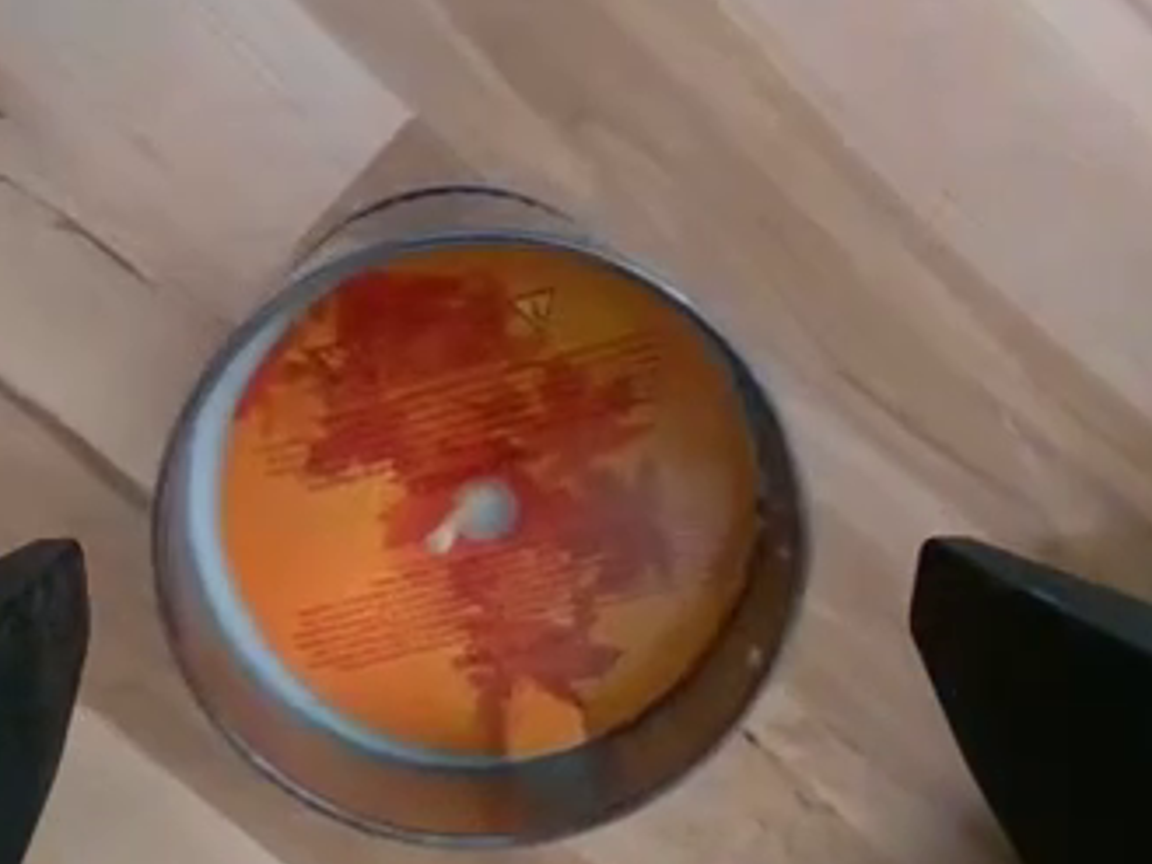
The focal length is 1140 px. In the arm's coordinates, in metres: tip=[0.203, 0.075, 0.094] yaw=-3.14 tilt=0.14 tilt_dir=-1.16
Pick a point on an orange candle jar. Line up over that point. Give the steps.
Orange candle jar: pixel (477, 526)
Spot straight below the gripper: (519, 464)
Gap right in the image ~ -0.005 m
Gap up in the image ~ -0.008 m
Image right, in the arm's axes = (cos(yaw), sin(yaw)) = (cos(-3.14), sin(-3.14)) = (-1.000, -0.002)
Image up, in the arm's axes = (-sin(yaw), cos(yaw)) = (0.002, -1.000)
Move = gap right * image right + gap up * image up = -0.005 * (-1.000, -0.002) + (-0.008) * (0.002, -1.000) = (0.005, 0.008) m
Target = tip + move = (0.203, 0.075) + (0.005, 0.008) = (0.208, 0.083) m
Length of the move = sqrt(0.005**2 + 0.008**2) = 0.009 m
Lined up to begin with (within 0.02 m)? 0.009 < 0.02, so yes
